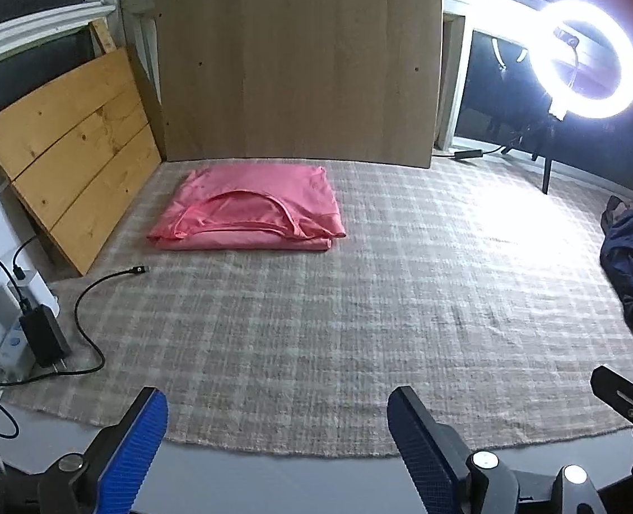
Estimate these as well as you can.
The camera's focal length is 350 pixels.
Which object has the greater depth, the pink garment at (250, 209) or the pink-and-cream checked cloth at (338, 310)?
Answer:
The pink garment sits farther back.
How far away from the viewer does the white table at (271, 483) sit? Roughly is fine.
Answer:
Close to 25 cm.
Along the viewing direction, how far away is the black charger at (45, 334)? Roughly is fine.
Answer:
That's 29 cm.
How much further from the camera does the large brown board at (299, 62) appear to be than the white power strip at (14, 331)? Roughly is fine.
Answer:
Roughly 29 cm farther from the camera.
What's the as-the-crow-flies distance from the black charger at (45, 334) to the surface at (501, 95)? Roughly is fine.
Answer:
Estimated: 101 cm.
Please tell me the depth of the slatted pine panel at (69, 153) as seen from the camera. Roughly is fine.
Answer:
It's 40 cm away.
Depth of the surface at (323, 194) from the viewer? Roughly is fine.
Answer:
The camera is 55 cm from the surface at (323, 194).
